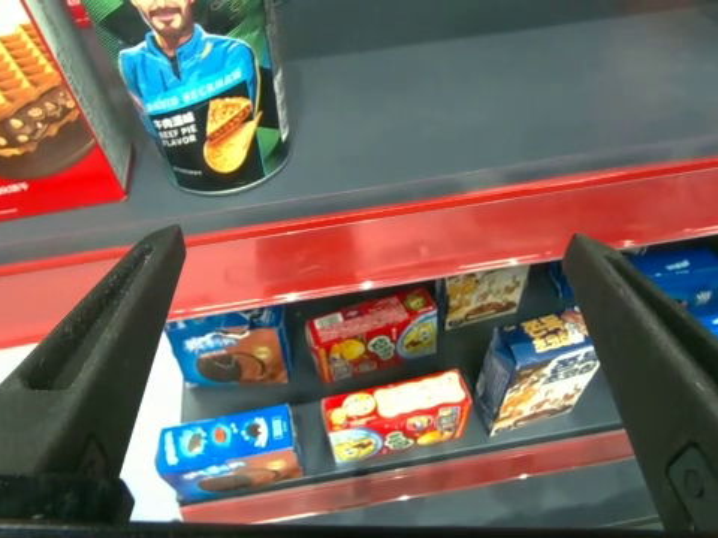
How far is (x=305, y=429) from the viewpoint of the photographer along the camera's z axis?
53.1 cm

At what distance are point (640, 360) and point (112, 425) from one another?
0.328ft

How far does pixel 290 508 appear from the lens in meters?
0.523

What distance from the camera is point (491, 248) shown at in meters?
0.234

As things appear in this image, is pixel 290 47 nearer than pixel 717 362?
No

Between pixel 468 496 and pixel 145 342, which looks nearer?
pixel 145 342

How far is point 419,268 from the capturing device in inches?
9.14

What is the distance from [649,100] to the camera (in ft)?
0.887

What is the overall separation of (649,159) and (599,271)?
0.540 feet

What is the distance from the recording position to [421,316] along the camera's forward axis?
0.527 meters

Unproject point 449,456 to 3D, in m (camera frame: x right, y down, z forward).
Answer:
(0.095, 0.200, 0.523)

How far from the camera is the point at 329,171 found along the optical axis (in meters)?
0.234

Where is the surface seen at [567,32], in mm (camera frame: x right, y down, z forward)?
(132, -151, 320)

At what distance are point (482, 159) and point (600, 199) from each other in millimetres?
57

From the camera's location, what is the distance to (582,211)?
0.233 meters

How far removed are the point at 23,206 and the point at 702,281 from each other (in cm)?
60.1

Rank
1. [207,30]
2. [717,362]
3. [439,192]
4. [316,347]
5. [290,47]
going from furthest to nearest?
[316,347] → [290,47] → [439,192] → [207,30] → [717,362]

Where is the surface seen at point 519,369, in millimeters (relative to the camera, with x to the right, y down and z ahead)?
(142, 91, 444)

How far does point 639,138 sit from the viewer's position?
9.79 inches

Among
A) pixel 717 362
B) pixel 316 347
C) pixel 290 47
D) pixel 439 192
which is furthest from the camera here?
pixel 316 347

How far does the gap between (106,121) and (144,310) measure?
157 mm

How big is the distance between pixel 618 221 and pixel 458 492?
424mm

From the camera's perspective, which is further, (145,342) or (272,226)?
(272,226)
